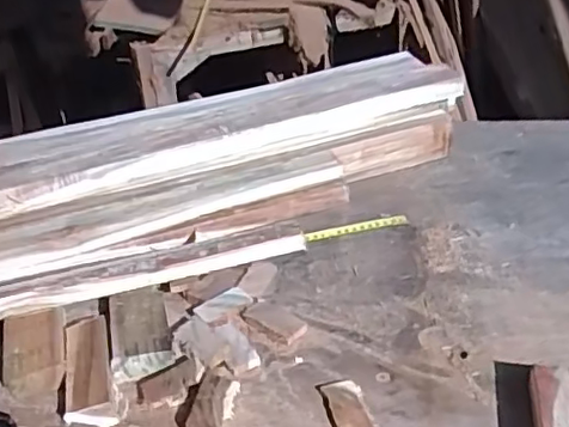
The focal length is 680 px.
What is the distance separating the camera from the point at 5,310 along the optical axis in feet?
2.373

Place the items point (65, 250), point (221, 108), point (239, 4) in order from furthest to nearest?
point (239, 4)
point (221, 108)
point (65, 250)

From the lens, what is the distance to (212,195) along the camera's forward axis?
84.0 cm

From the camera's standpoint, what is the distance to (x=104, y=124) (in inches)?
36.94

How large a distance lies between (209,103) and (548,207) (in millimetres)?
471

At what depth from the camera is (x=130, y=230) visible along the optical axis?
31.42 inches

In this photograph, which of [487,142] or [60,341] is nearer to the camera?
[60,341]

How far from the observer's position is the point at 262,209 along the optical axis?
864 millimetres

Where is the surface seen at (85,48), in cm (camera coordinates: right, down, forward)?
(-57.6, -47.7, 191.7)

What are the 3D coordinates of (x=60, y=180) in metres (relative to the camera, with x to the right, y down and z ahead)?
(-0.282, -0.042, 0.832)

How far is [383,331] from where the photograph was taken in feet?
2.310

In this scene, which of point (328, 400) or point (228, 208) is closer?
point (328, 400)

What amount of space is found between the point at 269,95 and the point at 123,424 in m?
0.538

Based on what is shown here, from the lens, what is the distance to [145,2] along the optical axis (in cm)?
202.1

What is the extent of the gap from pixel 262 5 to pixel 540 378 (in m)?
1.643

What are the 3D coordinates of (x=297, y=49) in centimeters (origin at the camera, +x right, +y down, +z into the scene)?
(3.6, -50.5, 210.5)

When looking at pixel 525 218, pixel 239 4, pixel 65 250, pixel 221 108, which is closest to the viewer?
pixel 65 250

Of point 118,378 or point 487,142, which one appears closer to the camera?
point 118,378

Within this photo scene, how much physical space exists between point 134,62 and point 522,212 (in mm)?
1356

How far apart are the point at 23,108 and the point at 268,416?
5.776ft

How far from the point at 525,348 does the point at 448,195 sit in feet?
0.921

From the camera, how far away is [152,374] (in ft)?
2.135

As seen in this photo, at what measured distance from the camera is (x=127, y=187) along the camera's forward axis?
33.22 inches
